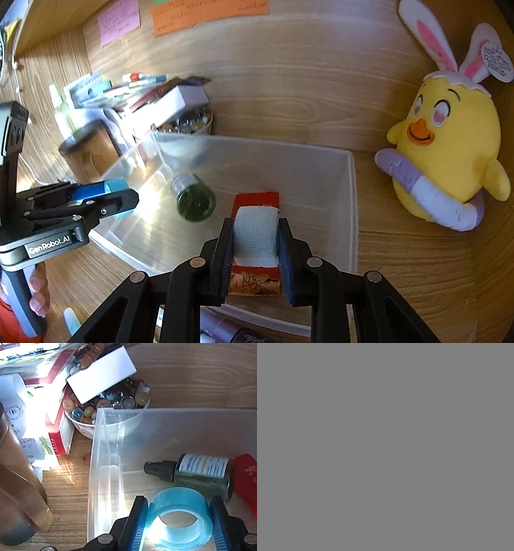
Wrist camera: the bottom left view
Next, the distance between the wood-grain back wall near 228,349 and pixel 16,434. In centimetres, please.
~30.4 centimetres
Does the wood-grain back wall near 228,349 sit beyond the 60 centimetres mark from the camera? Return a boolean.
False
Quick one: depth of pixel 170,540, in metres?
It's 0.107 metres away.
